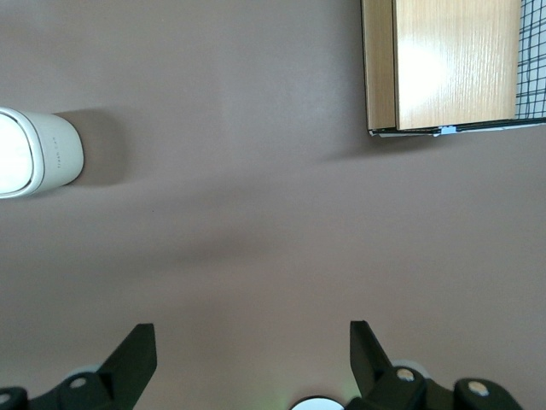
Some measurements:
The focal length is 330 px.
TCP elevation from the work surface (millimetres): 464
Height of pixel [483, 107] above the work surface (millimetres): 161
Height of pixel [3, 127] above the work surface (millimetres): 137
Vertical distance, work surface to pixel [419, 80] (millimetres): 160
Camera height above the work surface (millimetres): 605
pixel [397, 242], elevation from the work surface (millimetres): 0
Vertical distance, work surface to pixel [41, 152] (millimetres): 124
